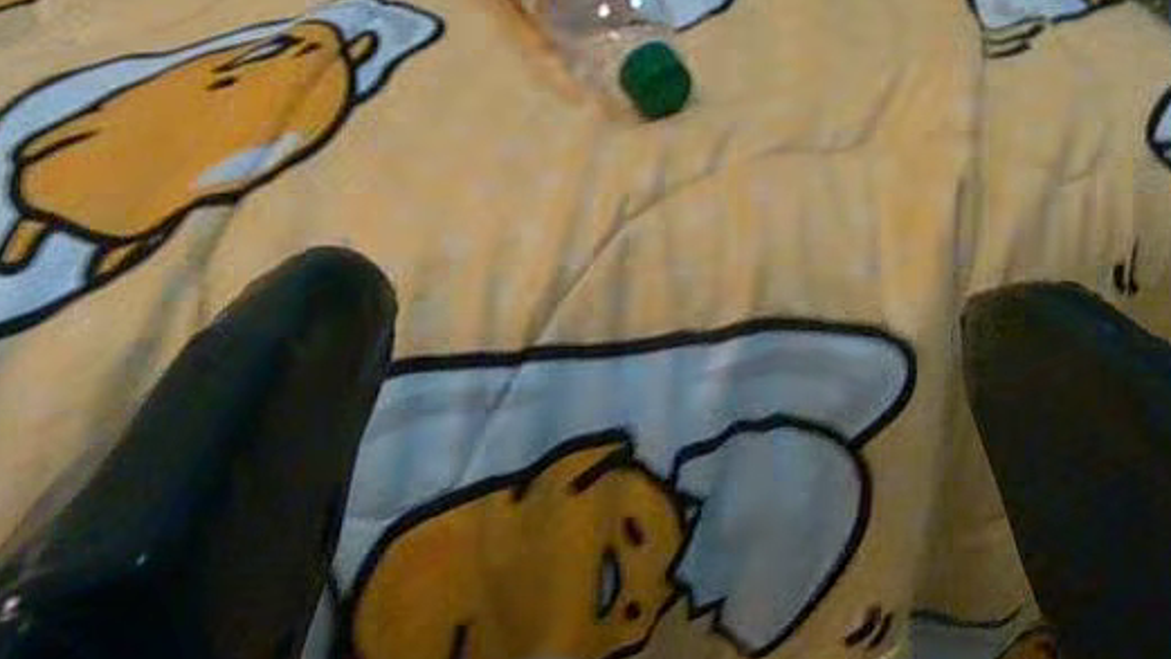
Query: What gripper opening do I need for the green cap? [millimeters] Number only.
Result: 27
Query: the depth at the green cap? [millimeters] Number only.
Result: 387
